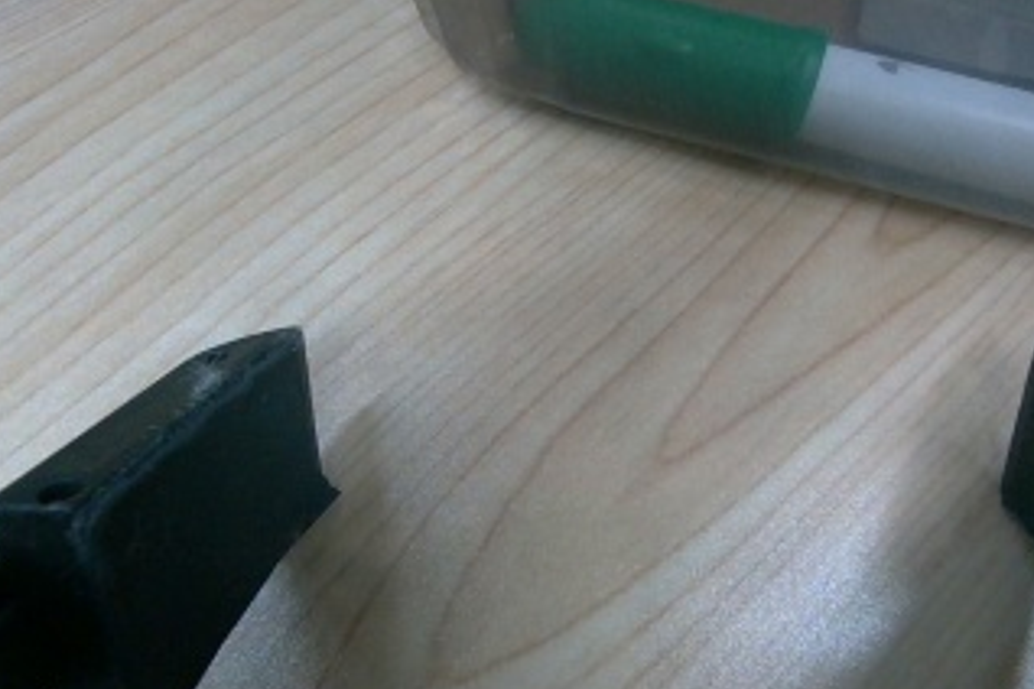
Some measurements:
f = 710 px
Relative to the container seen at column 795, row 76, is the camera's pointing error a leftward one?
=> yes
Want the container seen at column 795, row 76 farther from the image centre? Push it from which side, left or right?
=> left
